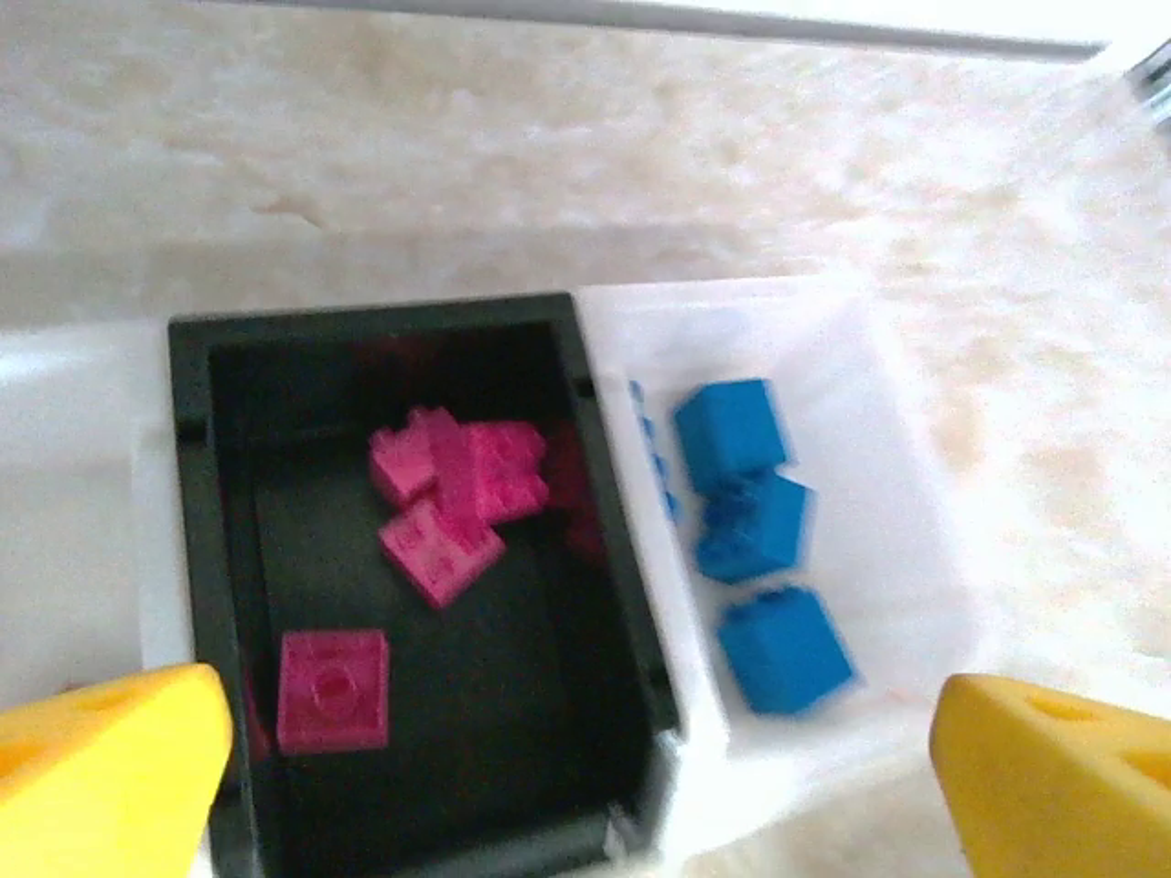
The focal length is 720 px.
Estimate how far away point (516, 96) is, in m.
0.358
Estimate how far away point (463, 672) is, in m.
0.261
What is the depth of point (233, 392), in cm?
22.6
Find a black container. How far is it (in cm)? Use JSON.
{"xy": [531, 690], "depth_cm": 26.5}
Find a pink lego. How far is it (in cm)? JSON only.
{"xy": [335, 672], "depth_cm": 23.0}
